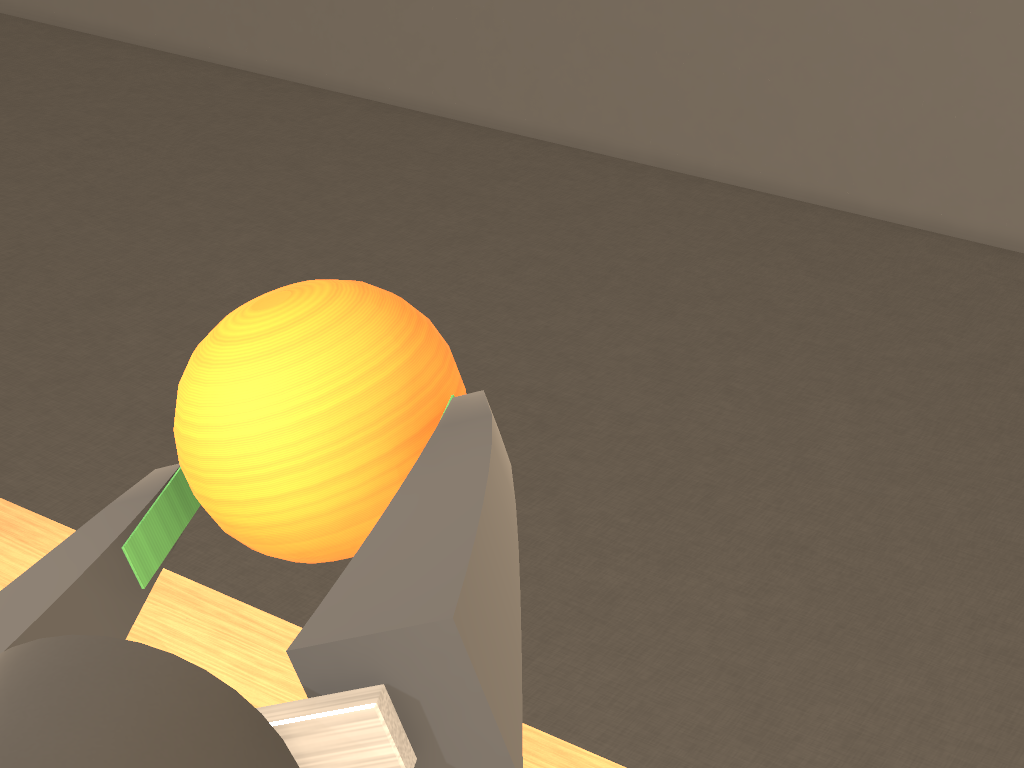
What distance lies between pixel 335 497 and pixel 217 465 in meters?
0.03

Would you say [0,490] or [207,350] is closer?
[207,350]

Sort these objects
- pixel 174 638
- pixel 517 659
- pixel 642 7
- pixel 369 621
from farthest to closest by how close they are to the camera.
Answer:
pixel 642 7 > pixel 174 638 > pixel 517 659 > pixel 369 621

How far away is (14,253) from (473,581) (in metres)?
3.40

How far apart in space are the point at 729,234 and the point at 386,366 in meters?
3.39

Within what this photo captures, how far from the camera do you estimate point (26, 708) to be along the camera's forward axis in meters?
0.25

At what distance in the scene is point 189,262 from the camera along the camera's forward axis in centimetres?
347.6

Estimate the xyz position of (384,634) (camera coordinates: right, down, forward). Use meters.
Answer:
(-0.021, 0.041, 0.264)

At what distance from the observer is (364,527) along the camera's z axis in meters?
0.37

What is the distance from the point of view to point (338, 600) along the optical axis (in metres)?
0.28

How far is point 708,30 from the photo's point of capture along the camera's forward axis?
388.9cm

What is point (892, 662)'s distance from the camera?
223.6 cm

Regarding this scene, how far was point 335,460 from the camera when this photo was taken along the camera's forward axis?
358 millimetres

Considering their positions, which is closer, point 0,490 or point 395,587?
point 395,587

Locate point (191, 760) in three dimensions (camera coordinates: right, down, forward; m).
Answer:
(-0.049, 0.057, 0.247)

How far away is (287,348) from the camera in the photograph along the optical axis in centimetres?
36.2

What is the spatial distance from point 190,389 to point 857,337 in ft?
9.61

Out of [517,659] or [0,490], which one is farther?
[0,490]

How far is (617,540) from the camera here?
2505mm

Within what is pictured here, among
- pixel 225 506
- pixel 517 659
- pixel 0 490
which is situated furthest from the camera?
pixel 0 490

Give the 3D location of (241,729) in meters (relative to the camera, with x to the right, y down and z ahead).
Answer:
(-0.043, 0.055, 0.259)

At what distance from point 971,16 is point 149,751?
353.1 centimetres

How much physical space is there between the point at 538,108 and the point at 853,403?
5.291 ft
